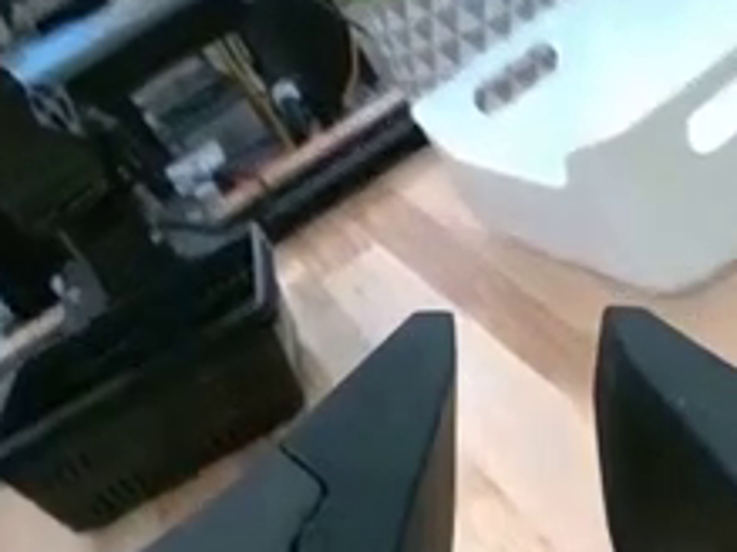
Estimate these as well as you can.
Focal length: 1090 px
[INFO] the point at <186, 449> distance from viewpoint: 56.9 centimetres.
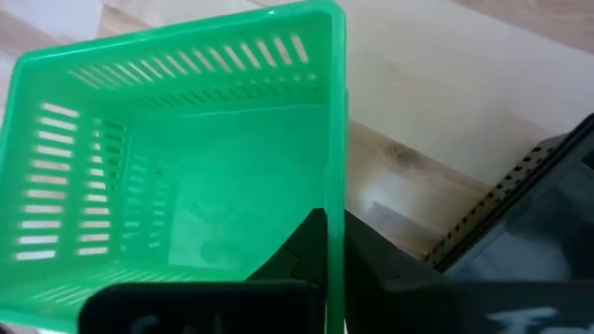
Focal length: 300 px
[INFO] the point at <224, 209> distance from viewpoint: 18.4 centimetres.
